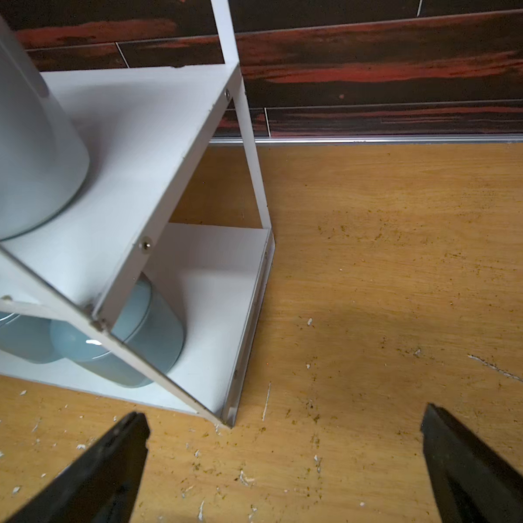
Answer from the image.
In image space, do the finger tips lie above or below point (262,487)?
In the image, the finger tips are above point (262,487).
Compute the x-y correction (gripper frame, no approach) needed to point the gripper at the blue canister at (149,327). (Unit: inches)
Shift 4.0 inches left and 2.2 inches down.
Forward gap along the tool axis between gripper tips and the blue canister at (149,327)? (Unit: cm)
Close to 11.5 centimetres.
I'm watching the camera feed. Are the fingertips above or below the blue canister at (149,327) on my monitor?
In the frame, the fingertips are below the blue canister at (149,327).
